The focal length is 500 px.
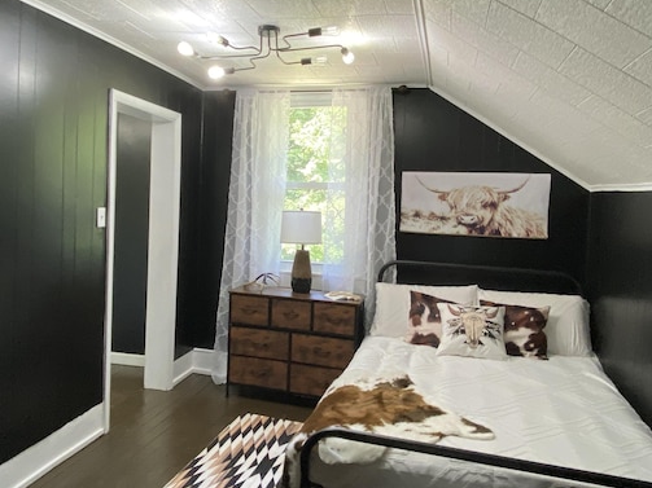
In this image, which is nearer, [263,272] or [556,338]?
[556,338]

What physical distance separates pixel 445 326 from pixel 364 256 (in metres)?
0.80

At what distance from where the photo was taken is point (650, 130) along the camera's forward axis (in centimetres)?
165

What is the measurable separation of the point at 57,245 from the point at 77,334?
0.52 metres

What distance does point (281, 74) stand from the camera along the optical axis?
11.1 feet

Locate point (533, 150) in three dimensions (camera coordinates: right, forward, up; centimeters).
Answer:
(138, 336, 63)

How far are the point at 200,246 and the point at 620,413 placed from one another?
2.97 m

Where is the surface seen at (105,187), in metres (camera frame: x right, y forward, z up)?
(-1.27, 2.77, 0.33)

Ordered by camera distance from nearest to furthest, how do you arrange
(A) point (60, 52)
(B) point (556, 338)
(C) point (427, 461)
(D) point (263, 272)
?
(C) point (427, 461) < (A) point (60, 52) < (B) point (556, 338) < (D) point (263, 272)

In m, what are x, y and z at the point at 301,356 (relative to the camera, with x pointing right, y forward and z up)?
(-0.17, 3.41, -0.76)

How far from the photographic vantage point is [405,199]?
3.60 m

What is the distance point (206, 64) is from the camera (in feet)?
10.5

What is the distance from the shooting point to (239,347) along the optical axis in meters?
3.51

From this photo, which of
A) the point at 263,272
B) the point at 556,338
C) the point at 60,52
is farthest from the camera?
the point at 263,272

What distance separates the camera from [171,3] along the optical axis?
2127 mm

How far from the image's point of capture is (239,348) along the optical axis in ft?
11.5

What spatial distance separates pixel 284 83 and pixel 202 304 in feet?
6.17

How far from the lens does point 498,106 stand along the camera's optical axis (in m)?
2.85

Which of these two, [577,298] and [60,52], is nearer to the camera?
[60,52]

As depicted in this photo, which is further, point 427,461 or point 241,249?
point 241,249

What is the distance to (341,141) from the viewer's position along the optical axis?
362cm

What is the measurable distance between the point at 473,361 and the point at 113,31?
2.71 m

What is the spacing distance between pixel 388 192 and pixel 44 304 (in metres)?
2.29
